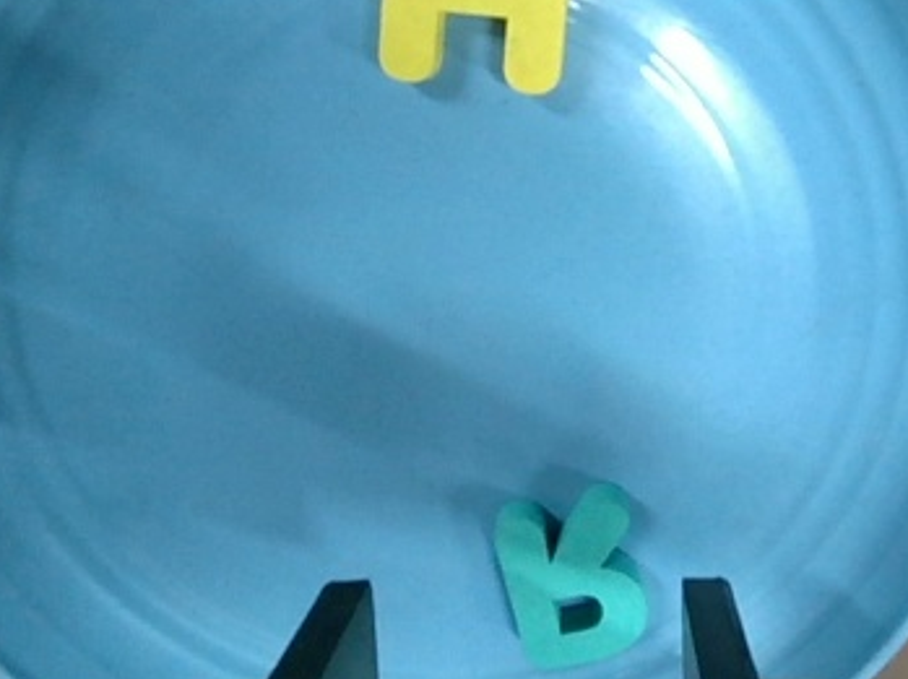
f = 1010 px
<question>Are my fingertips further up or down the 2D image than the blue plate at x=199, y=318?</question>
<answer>down</answer>
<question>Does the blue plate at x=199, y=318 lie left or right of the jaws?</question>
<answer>left</answer>
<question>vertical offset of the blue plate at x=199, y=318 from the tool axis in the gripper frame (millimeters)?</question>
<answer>up: 47 millimetres</answer>
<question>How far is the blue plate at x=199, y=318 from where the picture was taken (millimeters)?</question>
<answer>178 millimetres</answer>
